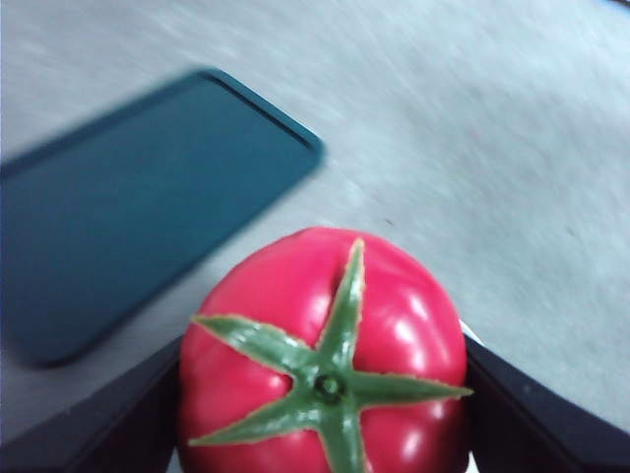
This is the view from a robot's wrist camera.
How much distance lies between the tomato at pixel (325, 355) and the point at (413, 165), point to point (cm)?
33.9 cm
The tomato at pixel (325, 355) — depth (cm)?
9.9 cm
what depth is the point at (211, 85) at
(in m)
0.427 m
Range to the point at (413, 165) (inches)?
16.3 in
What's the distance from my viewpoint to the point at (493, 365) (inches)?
3.9 in
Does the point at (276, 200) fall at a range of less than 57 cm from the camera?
Yes
